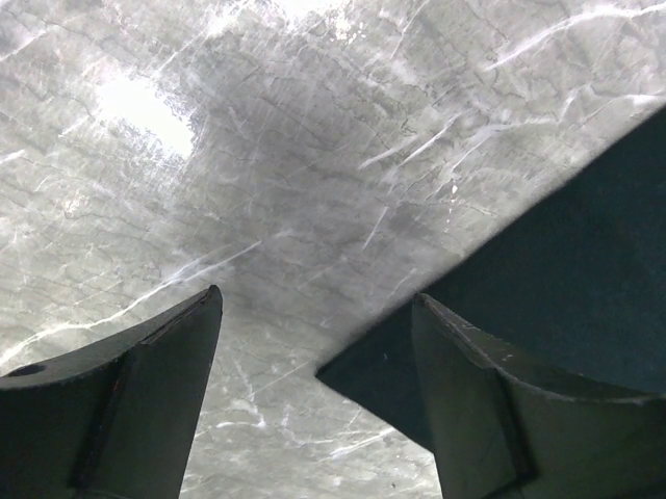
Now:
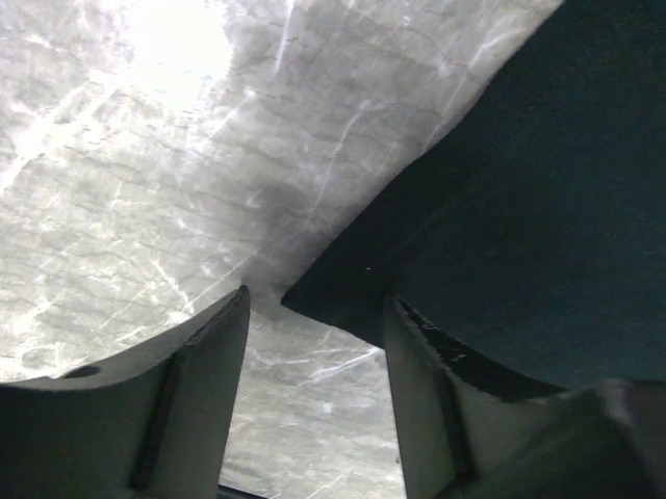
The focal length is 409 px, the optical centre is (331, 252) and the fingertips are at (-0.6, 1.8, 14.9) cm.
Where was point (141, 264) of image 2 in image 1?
[224, 363]
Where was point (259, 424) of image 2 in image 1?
[275, 497]
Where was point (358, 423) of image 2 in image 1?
[358, 494]
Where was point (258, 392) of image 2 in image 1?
[284, 468]
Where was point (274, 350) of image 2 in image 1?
[307, 432]
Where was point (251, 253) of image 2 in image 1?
[312, 358]
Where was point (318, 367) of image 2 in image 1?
[339, 446]
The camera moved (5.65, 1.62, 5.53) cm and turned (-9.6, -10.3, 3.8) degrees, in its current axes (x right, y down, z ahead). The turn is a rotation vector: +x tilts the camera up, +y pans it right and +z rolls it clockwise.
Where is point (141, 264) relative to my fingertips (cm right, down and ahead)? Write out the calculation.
Match in image 1: (224, 363)
Lens distortion: small
Corrected for the turn = (224, 363) rotated by (9.6, 10.3, -3.8) degrees = (307, 294)
Disparity in x = 307 - 141 = 166 px
Pixels from centre = 307 - 331 = -24 px
Depth = (focal length * move right - pixels from centre * move ahead) / disparity = (409 * 5.65 - (-24) * 5.53) / 166 = (2310.85 - (-132.72)) / 166 = 2443.57 / 166 = 14.7 cm
Right of the camera = (x - centre x) * depth / focal length = (141 - 331) * 14.7 / 409 = -6.8 cm
Down from the camera = (y - centre y) * depth / focal length = (264 - 252) * 14.7 / 409 = 0.4 cm
From the fingertips = (right, down, depth) - fingertips = (-6.8, 0.4, 14.7) - (-0.6, 1.8, 14.9) = (-6.2, -1.4, -0.2) cm
Is that point where the fingertips would close? no
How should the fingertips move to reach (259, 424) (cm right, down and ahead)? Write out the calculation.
Match in image 1: (275, 497)
Lens distortion: small
Corrected for the turn = (275, 497) rotated by (9.6, 10.3, -3.8) degrees = (363, 411)
Disparity in x = 363 - 259 = 104 px
Pixels from centre = 363 - 331 = 32 px
Depth = (focal length * move right - pixels from centre * move ahead) / disparity = (409 * 5.65 - 32 * 5.53) / 104 = (2310.85 - 176.96) / 104 = 2133.89 / 104 = 20.5 cm
Right of the camera = (x - centre x) * depth / focal length = (259 - 331) * 20.5 / 409 = -3.6 cm
Down from the camera = (y - centre y) * depth / focal length = (424 - 252) * 20.5 / 409 = 8.6 cm
From the fingertips = (right, down, depth) - fingertips = (-3.6, 8.6, 20.5) - (-0.6, 1.8, 14.9) = (-3.0, 6.8, 5.6) cm
Is that point where the fingertips would close? no
